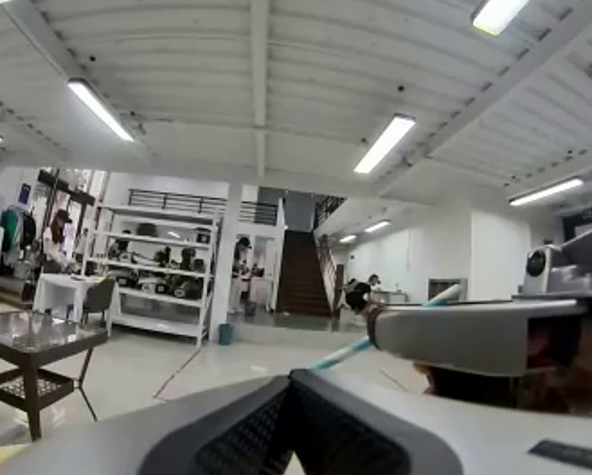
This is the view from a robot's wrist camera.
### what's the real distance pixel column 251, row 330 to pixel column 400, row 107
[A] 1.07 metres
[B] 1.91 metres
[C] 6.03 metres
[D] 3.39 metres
[D]

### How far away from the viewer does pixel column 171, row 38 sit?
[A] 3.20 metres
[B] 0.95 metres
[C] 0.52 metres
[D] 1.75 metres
[D]

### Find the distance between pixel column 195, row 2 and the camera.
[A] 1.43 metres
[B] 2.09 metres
[A]

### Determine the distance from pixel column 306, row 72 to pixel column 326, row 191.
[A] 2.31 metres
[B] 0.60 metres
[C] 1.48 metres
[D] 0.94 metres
[A]

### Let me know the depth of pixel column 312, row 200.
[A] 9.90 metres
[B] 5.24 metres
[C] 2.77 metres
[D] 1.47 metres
[B]

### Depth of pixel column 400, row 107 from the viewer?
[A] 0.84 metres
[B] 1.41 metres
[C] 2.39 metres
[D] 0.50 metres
[C]

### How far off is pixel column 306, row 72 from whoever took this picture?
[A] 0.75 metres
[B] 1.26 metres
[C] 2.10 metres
[C]

